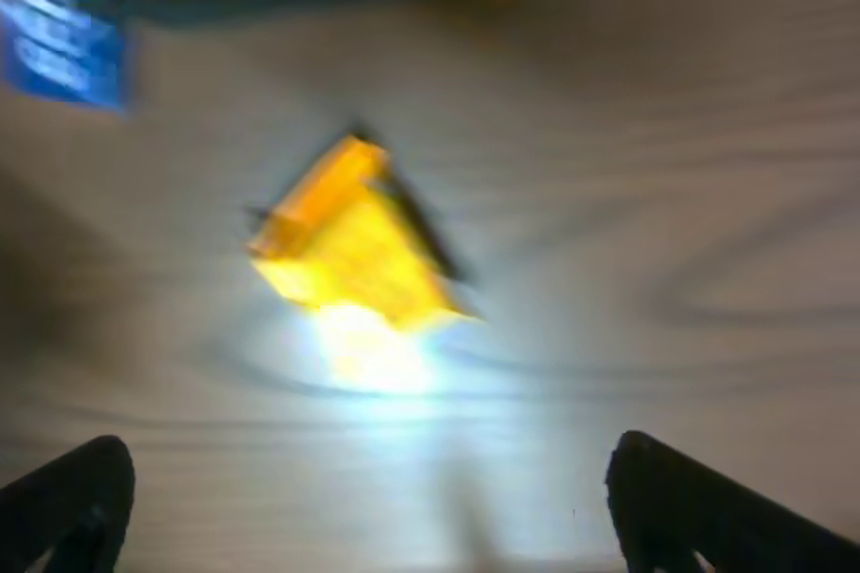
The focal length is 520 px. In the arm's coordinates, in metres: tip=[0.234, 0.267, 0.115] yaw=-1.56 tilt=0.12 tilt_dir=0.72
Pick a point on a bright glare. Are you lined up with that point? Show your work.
Bright glare: pixel (365, 349)
Where the gripper would land: (388, 287)
Offset right in the picture ≈ -0.008 m
Offset up in the picture ≈ -0.026 m
Picture right, in the arm's axes = (cos(yaw), sin(yaw)) = (cos(-1.56), sin(-1.56)) = (0.011, -1.000)
Picture up, in the arm's axes = (-sin(yaw), cos(yaw)) = (1.000, 0.011)
Move = offset right × picture right + offset up × picture up = -0.008 × (0.011, -1.000) + (-0.026) × (1.000, 0.011) = (-0.026, 0.008) m
New position = tip + move = (0.234, 0.267) + (-0.026, 0.008) = (0.208, 0.275) m
Distance to move = √((-0.026)² + 0.008²) = 0.027 m
Lined up (within 0.02 m)? 0.027 ≥ 0.02, so no
